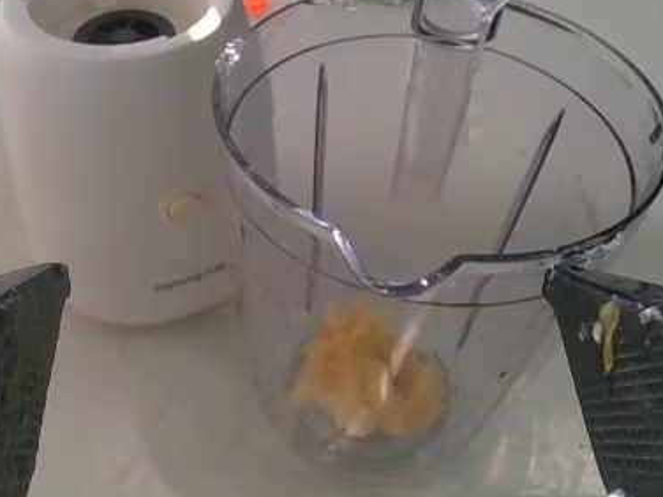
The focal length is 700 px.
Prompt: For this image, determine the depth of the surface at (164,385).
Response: 0.337 m from the camera.

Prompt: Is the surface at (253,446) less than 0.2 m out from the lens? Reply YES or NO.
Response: NO

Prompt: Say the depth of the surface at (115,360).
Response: The camera is 0.343 m from the surface at (115,360).

